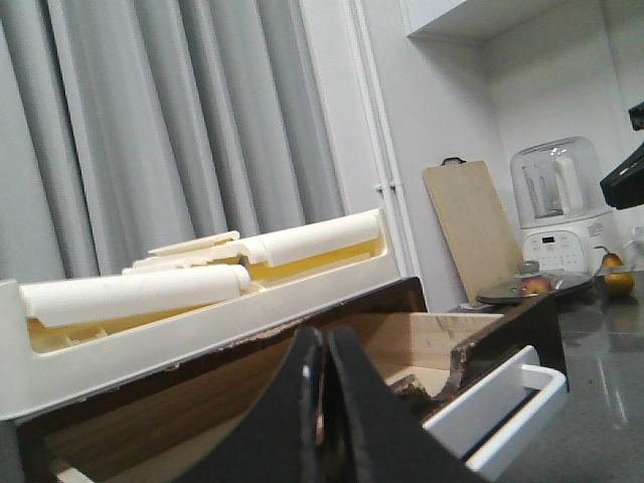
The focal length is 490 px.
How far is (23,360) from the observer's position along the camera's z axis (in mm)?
270

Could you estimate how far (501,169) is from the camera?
1.55 meters

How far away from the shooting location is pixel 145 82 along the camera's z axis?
870mm

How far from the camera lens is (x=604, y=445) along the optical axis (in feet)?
1.66

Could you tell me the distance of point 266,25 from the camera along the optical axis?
1.10 meters

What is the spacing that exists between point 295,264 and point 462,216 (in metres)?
1.05

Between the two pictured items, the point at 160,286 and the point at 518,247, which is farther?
the point at 518,247

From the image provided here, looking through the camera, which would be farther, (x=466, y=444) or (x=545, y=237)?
(x=545, y=237)

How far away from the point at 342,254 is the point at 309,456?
0.37m

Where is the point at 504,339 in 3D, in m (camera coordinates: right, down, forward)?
(0.117, 0.076, 0.322)

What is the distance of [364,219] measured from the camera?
463 millimetres

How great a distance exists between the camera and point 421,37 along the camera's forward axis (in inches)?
55.07

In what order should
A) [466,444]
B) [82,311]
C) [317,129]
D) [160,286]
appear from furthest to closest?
1. [317,129]
2. [160,286]
3. [82,311]
4. [466,444]

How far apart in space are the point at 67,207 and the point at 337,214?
1.784 ft

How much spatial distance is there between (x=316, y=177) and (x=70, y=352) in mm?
865

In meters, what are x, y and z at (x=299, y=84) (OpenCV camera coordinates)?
(-0.053, -0.313, 1.132)

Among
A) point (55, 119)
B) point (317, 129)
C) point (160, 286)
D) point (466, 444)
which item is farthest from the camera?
point (317, 129)

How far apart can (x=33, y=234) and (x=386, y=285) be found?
0.55m

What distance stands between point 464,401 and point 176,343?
17.7 centimetres

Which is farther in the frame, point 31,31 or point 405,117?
point 405,117

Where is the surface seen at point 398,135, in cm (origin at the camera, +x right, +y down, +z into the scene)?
(19.8, -22.2, 128.3)

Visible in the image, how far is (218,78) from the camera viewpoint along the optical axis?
984 millimetres

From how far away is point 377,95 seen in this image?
1.24m
